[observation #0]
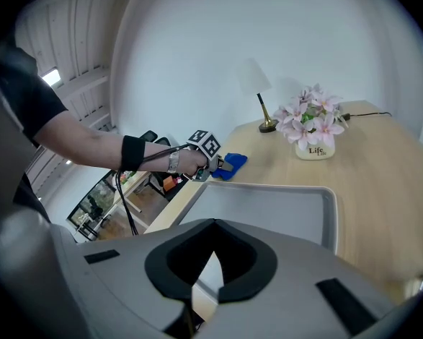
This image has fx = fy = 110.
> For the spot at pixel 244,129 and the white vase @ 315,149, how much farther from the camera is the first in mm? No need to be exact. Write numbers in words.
Five hundred forty millimetres.
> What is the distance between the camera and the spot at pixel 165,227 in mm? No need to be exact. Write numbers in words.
Three hundred fifty-nine millimetres.
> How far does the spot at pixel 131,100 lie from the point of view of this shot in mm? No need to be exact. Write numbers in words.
One thousand six hundred three millimetres.
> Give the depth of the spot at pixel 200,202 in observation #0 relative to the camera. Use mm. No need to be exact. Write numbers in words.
Three hundred fifty-eight millimetres.
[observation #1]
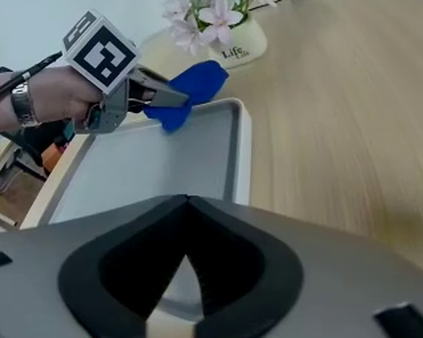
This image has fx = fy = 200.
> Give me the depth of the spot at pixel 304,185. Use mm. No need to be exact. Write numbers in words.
Two hundred twelve millimetres.
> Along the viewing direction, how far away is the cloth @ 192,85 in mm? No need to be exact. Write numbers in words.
Three hundred four millimetres.
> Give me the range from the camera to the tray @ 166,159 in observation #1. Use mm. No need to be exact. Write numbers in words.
Three hundred one millimetres.
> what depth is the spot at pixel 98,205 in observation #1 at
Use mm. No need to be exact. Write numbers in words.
Three hundred fifteen millimetres.
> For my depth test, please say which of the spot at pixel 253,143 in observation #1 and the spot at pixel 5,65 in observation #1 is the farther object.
The spot at pixel 5,65 in observation #1.
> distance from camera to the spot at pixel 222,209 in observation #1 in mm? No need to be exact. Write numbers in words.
One hundred one millimetres.
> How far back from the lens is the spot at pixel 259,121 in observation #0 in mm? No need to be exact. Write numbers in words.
Seven hundred twenty-three millimetres.
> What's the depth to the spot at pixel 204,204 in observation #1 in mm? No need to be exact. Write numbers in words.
One hundred five millimetres.
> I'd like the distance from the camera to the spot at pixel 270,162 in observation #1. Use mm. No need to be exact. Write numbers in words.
Two hundred forty-two millimetres.
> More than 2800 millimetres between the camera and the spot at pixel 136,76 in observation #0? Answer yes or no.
No.
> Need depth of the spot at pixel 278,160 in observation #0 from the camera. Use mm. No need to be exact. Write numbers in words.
Three hundred thirty-five millimetres.
